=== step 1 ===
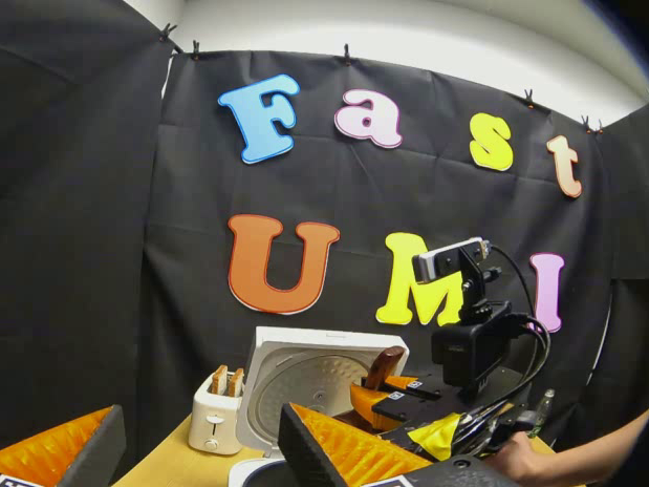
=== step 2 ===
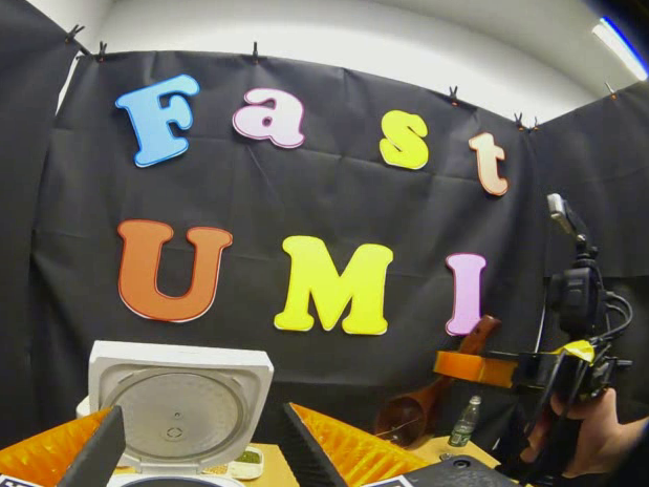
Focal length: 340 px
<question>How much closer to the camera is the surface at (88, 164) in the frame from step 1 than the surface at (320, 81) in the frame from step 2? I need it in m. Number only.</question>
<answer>0.374</answer>
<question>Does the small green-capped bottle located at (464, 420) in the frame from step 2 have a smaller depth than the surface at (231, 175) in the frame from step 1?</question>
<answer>Yes.</answer>
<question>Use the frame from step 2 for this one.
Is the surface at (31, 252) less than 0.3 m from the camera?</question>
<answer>No.</answer>
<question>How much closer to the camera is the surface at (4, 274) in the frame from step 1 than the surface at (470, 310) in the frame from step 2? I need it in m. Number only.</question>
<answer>0.584</answer>
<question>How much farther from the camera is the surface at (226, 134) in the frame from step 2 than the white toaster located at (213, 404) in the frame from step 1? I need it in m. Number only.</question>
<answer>0.348</answer>
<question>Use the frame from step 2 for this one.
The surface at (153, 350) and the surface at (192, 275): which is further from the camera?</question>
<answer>surface at (192, 275)</answer>
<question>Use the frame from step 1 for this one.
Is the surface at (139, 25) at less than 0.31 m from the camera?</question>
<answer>No.</answer>
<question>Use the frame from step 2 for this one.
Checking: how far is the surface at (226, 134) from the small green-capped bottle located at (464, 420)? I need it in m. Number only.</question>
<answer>1.075</answer>
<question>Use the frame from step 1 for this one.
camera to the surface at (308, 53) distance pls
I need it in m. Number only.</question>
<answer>1.001</answer>
